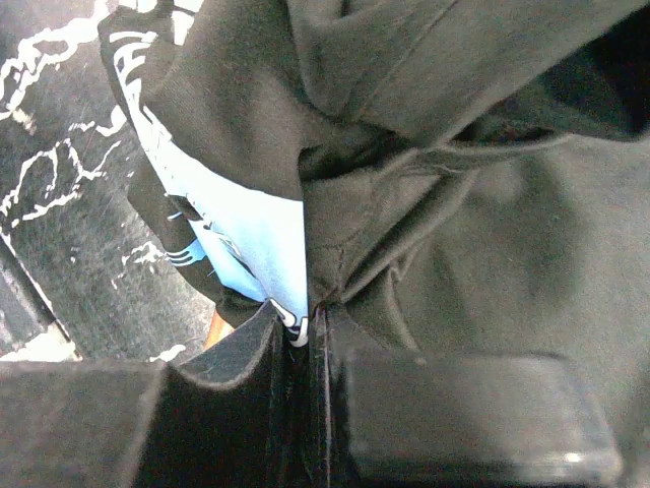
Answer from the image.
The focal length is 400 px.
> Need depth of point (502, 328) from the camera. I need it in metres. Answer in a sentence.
In camera coordinates, point (502, 328) has a depth of 0.150 m.
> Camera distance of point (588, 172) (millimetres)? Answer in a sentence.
The z-distance from the camera to point (588, 172) is 140 mm.
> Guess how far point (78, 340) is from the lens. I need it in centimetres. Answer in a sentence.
From where the picture was taken, point (78, 340) is about 17.4 cm away.
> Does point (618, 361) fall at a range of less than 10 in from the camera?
Yes
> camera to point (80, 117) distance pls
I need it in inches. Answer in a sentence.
From where the picture was taken, point (80, 117) is about 6.1 in away.
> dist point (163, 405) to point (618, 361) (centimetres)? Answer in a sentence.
From point (163, 405) to point (618, 361) it is 16.8 cm.
